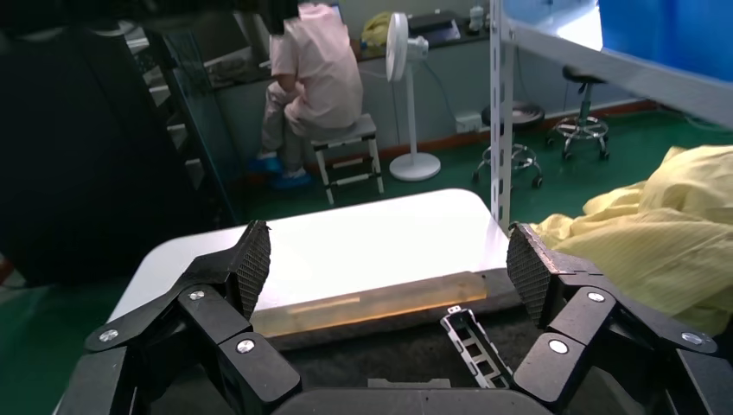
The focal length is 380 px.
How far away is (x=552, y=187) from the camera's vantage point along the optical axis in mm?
2051

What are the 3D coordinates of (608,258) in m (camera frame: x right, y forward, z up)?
(0.300, 0.469, -0.058)

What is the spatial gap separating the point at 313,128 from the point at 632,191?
64.84 inches

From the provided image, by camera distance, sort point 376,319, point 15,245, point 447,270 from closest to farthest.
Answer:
point 376,319
point 447,270
point 15,245

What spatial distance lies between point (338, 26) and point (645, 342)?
204.4cm

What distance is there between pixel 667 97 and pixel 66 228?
7.411ft

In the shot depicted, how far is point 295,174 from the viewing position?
2.411 meters

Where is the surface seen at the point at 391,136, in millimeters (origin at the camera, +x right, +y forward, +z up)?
(155, 2527, 505)

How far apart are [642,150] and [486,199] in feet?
3.518

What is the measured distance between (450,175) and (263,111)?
122.5cm

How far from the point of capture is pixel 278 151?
7.765ft

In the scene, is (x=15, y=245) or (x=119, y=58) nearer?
(x=119, y=58)

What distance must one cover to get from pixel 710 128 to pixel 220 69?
10.354 ft

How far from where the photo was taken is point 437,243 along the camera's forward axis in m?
0.561

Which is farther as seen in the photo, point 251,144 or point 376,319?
point 251,144

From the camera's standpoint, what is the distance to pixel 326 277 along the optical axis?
524 millimetres

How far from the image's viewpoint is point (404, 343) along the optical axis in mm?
394

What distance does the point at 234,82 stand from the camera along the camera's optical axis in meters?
2.254

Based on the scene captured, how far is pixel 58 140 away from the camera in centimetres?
154.7

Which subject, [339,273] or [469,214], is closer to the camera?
[339,273]

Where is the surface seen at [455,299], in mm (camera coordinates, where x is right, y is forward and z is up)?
(99, 428, -100)

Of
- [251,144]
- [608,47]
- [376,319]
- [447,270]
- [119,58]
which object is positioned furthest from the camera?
[251,144]

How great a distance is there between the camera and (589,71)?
31.0 cm
